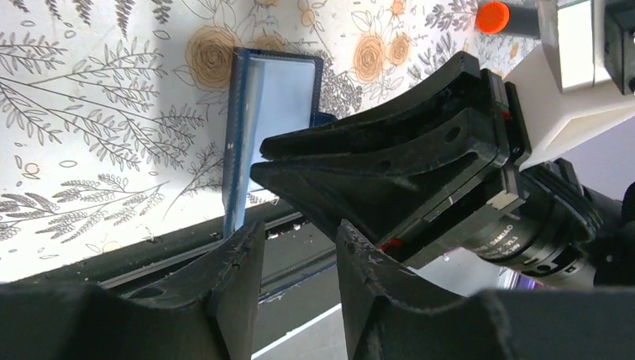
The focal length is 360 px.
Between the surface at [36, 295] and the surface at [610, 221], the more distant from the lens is the surface at [610, 221].
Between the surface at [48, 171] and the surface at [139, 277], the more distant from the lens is the surface at [139, 277].
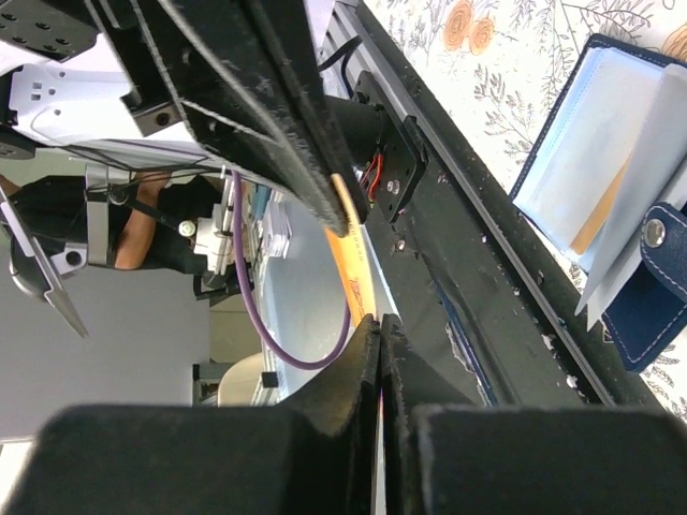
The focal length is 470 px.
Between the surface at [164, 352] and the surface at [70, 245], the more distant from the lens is the surface at [164, 352].
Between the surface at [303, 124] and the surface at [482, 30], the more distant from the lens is the surface at [482, 30].
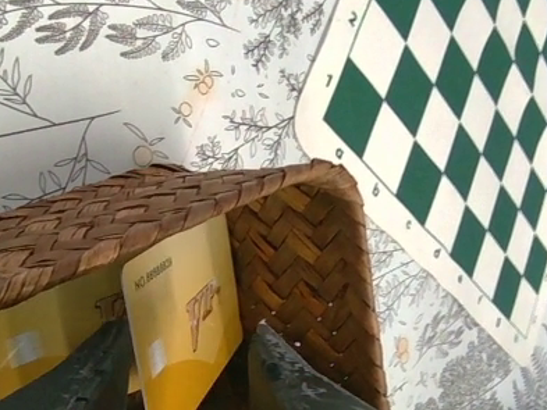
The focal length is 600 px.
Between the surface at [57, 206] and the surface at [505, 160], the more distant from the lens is the surface at [505, 160].
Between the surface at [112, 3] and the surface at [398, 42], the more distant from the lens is the surface at [398, 42].
